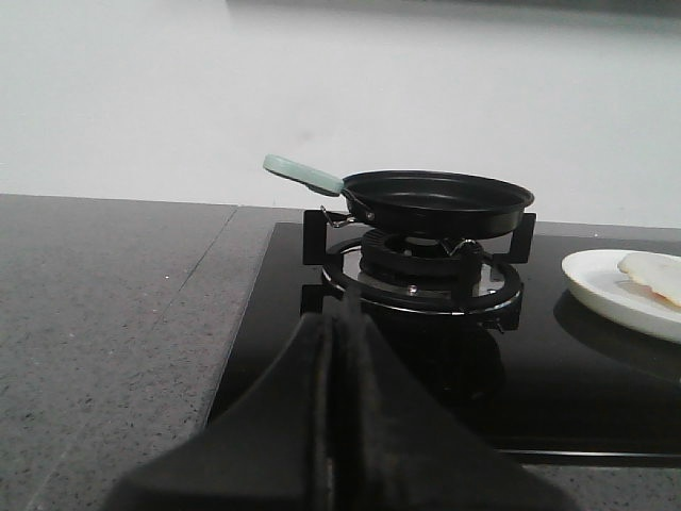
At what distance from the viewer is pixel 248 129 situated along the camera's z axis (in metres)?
0.71

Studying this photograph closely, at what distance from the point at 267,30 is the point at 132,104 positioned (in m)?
0.20

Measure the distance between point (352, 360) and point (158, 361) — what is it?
0.862ft

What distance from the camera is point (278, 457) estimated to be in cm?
6.2

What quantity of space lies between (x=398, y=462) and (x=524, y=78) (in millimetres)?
716

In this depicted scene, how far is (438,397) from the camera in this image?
0.992 ft

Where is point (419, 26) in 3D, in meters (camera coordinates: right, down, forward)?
(0.101, -0.265, 0.675)

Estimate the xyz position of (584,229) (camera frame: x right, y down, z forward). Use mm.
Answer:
(336, -3, 726)

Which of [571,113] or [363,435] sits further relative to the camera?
[571,113]

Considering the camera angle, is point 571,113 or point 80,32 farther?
point 571,113

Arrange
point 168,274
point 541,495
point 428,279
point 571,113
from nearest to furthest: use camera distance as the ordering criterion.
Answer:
point 541,495
point 428,279
point 168,274
point 571,113

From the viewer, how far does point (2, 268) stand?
46.2cm

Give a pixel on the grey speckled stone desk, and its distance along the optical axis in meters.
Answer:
[106,320], 0.377 meters

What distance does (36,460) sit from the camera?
9.44 inches

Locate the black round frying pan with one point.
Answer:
[442,201]

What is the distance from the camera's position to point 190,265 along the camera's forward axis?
1.638 feet

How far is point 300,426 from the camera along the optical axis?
0.230 feet

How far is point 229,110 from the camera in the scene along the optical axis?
69.9 centimetres

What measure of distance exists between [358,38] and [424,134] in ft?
0.50
